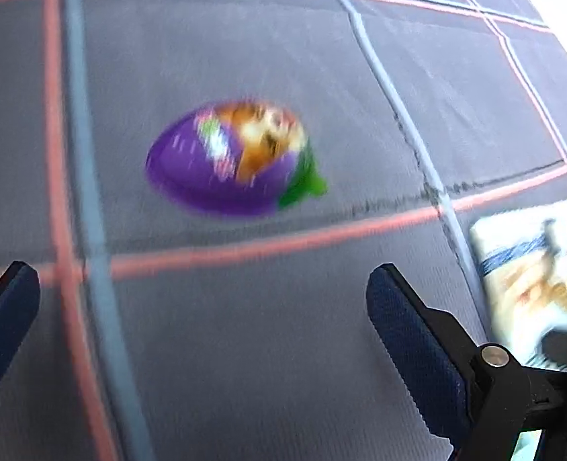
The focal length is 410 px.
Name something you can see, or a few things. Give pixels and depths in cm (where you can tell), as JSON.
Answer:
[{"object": "grey plaid bedsheet", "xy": [212, 42], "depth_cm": 18.6}, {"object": "packet", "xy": [535, 270]}]

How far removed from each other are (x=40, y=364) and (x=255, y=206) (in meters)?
0.098

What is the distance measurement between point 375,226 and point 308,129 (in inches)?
2.13

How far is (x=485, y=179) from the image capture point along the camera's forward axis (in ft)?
0.730

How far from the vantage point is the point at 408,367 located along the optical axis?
9.7cm

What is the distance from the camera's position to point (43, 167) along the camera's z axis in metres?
0.136

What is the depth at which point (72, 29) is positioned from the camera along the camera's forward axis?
0.160m

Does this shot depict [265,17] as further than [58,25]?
Yes

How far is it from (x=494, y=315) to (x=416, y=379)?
0.108 meters

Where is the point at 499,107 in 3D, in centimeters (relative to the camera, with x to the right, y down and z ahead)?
(15.8, -7.8, 25.8)

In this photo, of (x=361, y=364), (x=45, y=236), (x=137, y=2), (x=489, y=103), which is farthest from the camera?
(x=489, y=103)

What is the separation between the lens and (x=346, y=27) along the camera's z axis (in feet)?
0.743

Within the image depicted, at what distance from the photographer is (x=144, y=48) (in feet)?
0.562

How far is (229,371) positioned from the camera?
0.453 feet

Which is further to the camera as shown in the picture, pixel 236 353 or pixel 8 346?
pixel 236 353

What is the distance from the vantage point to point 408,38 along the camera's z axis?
0.805ft

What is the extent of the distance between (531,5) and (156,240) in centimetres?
50.8

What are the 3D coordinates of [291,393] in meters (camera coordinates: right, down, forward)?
(0.005, 0.059, 0.143)
